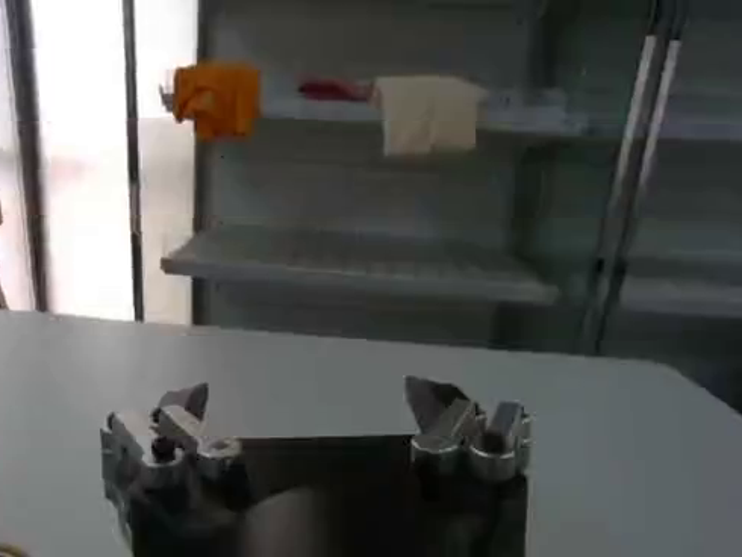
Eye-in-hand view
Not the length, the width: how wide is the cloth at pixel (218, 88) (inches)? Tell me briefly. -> Around 7.2in across.
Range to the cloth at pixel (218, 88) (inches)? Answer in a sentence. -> I'd say 41.0in.
